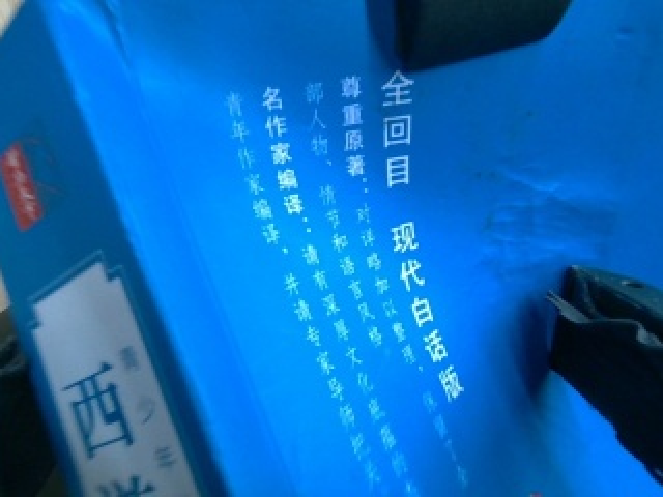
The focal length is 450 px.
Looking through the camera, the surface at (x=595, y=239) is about 8.5 centimetres away.
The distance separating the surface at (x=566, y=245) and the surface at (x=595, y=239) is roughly 0.6 centimetres.
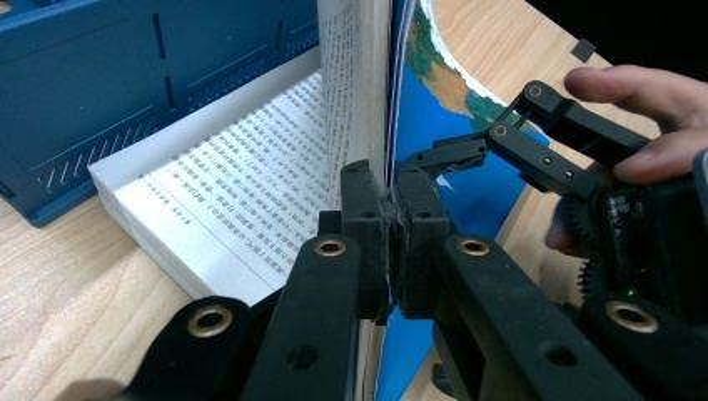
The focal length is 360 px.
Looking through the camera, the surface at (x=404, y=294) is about 8.8 centimetres away.
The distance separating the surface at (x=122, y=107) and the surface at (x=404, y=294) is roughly 16.5 centimetres.
